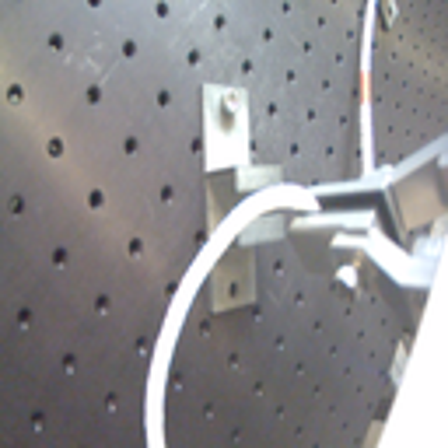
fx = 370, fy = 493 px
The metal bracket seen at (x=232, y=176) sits 6.4 inches from the camera.
